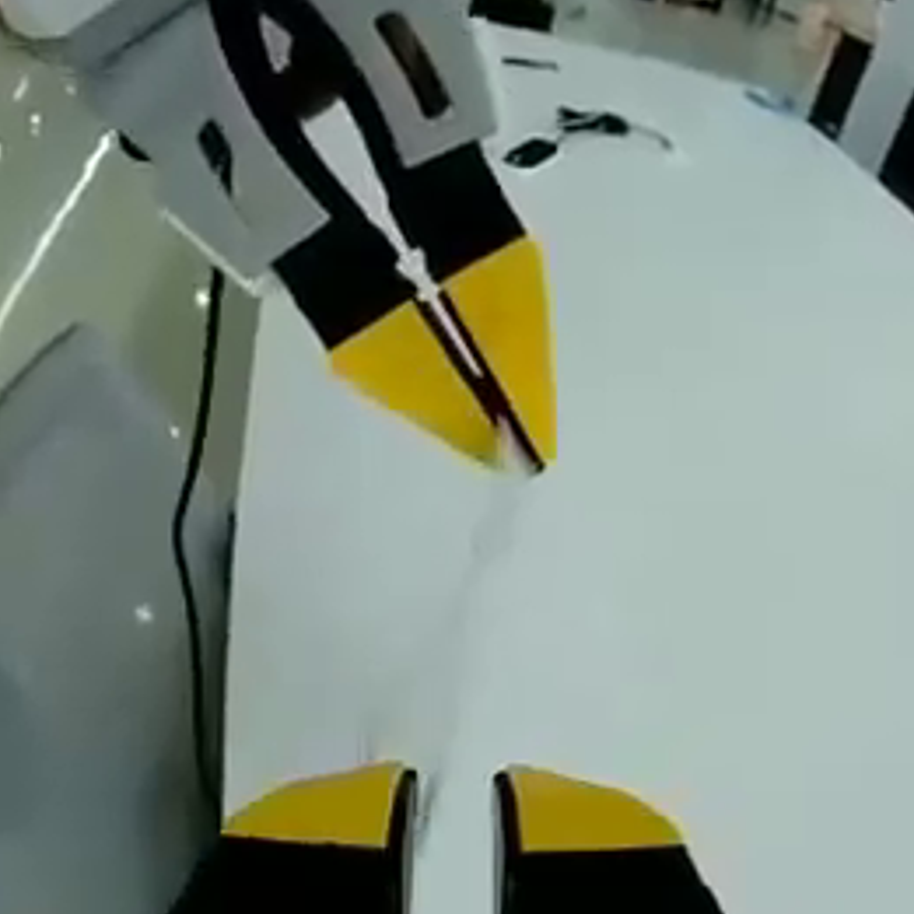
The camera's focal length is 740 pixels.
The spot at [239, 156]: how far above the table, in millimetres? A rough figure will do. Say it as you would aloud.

Three hundred three millimetres

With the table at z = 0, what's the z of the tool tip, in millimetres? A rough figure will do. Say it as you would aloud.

Two hundred forty-five millimetres

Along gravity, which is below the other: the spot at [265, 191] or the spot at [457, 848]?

The spot at [457, 848]

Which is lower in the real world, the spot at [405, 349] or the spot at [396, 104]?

The spot at [405, 349]

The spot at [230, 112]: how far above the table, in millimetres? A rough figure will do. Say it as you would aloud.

Three hundred twelve millimetres

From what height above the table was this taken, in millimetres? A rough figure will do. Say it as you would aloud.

Three hundred sixty-nine millimetres

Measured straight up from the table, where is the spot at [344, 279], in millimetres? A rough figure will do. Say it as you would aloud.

Two hundred eighty-three millimetres

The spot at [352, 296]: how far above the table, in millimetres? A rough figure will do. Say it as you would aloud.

Two hundred eighty millimetres

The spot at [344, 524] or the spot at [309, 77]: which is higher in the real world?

The spot at [309, 77]

